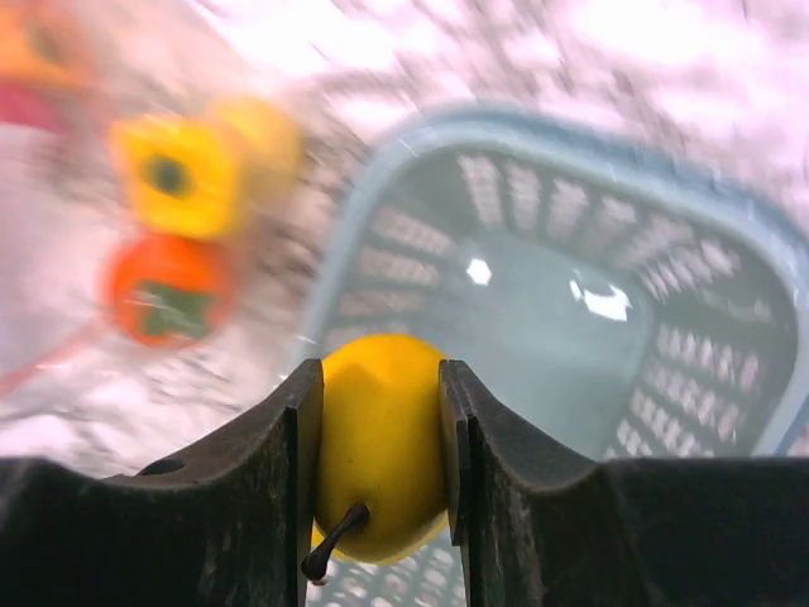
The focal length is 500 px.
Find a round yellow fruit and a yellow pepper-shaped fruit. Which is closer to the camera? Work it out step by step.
Round yellow fruit: at (381, 460), depth ≈ 12.1 cm
Yellow pepper-shaped fruit: at (181, 161), depth ≈ 26.9 cm
Comparison: 12.1 < 26.9
Answer: round yellow fruit
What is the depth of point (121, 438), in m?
0.469
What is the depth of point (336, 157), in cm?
40.2
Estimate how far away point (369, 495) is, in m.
0.117
